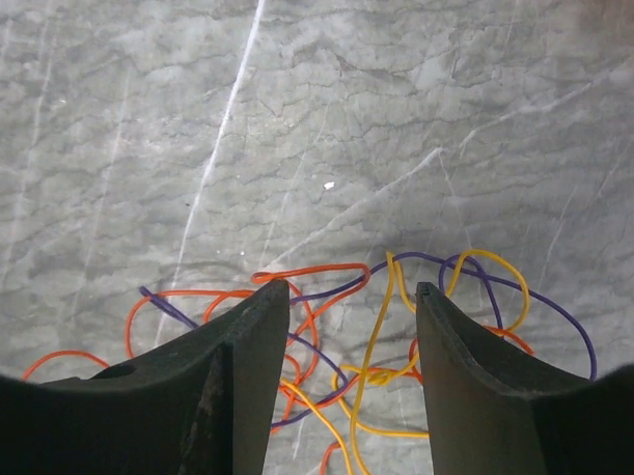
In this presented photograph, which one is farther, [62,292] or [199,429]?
[62,292]

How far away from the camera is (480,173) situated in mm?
173

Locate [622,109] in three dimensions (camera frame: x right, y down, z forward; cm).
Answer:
(11.6, -4.9, 15.7)

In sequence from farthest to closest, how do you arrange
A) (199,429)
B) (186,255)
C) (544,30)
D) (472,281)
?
(186,255) → (472,281) → (544,30) → (199,429)

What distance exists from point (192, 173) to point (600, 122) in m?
0.164

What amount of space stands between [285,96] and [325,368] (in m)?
0.119

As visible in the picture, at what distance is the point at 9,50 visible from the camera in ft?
0.640

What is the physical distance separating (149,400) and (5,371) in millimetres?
223

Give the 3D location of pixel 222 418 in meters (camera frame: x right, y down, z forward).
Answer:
(-0.017, 0.033, 0.085)

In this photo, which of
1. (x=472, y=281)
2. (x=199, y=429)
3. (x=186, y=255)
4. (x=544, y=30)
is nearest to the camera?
(x=199, y=429)

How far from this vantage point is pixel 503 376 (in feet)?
0.226

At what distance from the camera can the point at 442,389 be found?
91mm

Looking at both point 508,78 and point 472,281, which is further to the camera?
point 472,281

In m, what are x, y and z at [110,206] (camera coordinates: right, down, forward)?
(-0.088, -0.013, 0.204)

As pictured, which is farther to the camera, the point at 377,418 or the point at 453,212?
the point at 377,418

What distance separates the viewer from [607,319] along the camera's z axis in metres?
0.177

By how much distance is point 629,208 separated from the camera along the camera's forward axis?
165mm

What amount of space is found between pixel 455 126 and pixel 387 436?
0.468 ft

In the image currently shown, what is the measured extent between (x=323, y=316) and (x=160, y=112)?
109mm

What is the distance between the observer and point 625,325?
176 millimetres

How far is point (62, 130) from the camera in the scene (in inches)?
7.86

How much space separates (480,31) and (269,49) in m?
0.081

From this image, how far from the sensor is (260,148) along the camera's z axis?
0.611 feet
